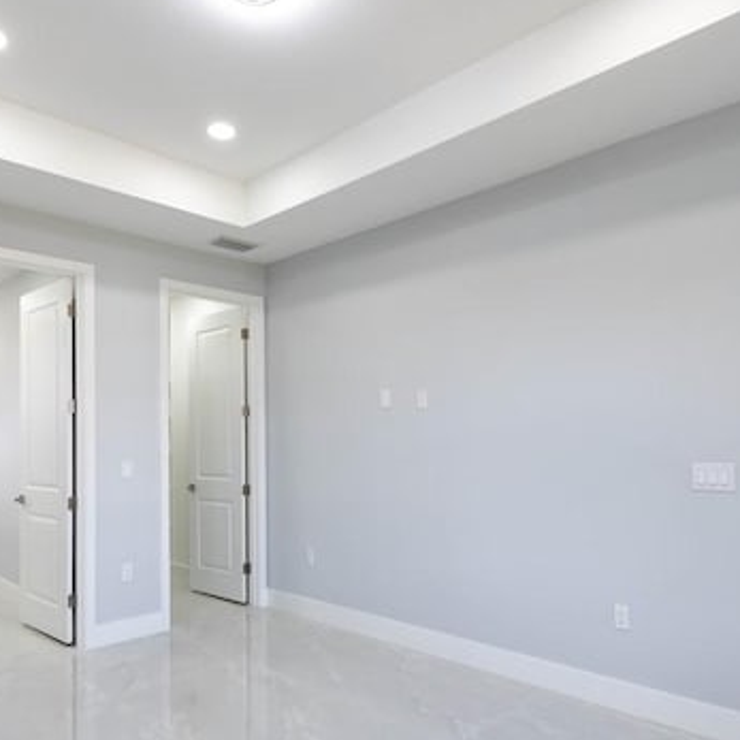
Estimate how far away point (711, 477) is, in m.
2.88
